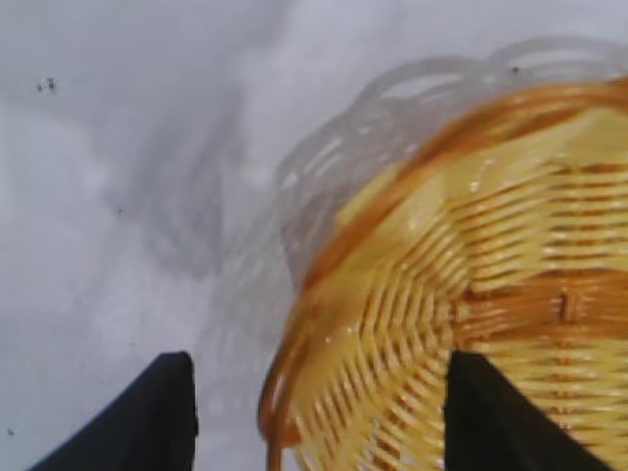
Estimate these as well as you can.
How far away does the spot at [58, 328] sit from the point where this was shot, in mm?
Around 170 mm
Under 200 mm from the camera, the spot at [506, 408]?
Yes
i need the depth for the spot at [198, 80]
In mm, please.
Around 156 mm
What's the 3D distance the spot at [66, 194] to the spot at [58, 328], in mm?
Around 33 mm
Find the distance between the spot at [51, 190] and the camera. In mm, please.
Around 159 mm
How far away from the viewer does the spot at [202, 279] sit, in mm?
Around 168 mm
Give the 3D distance separating the spot at [51, 190] and the spot at [198, 80]. In mm, please.
Around 41 mm
is the spot at [66, 194] closer than 300 mm to the camera
Yes
